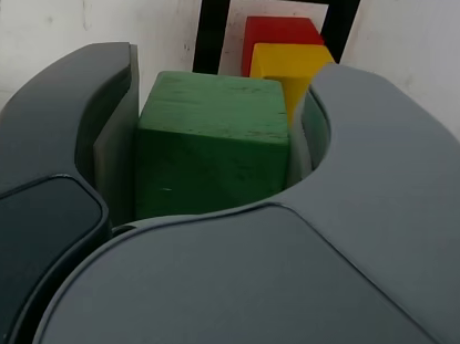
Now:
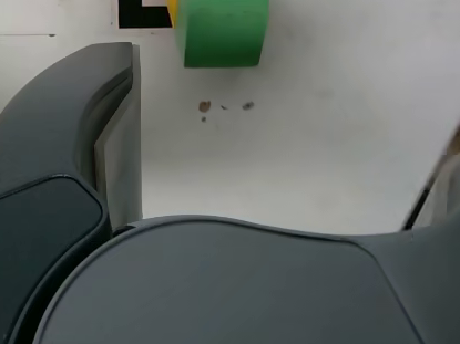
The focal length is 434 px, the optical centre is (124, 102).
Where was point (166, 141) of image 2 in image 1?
hidden
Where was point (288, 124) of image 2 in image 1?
hidden
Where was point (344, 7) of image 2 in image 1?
[440, 116]
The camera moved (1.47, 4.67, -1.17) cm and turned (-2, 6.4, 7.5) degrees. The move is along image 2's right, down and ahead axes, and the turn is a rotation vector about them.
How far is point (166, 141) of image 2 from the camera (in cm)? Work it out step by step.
Match in image 1: hidden, so can't triangulate
Depth: about 40.4 cm
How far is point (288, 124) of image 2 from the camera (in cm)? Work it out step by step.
Match in image 1: hidden, so can't triangulate
Depth: about 39.6 cm
